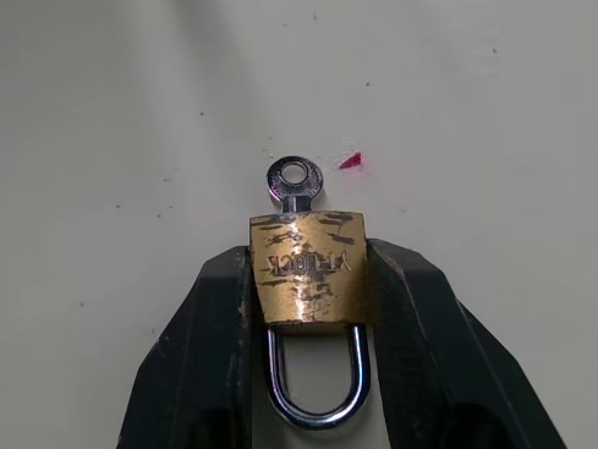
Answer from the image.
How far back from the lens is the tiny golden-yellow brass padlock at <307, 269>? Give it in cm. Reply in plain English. The tiny golden-yellow brass padlock at <307, 269> sits 9.3 cm from the camera.
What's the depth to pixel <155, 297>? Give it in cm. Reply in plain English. The range from the camera to pixel <155, 297> is 9.9 cm.
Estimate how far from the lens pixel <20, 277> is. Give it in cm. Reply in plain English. The z-distance from the camera to pixel <20, 277> is 9.8 cm.
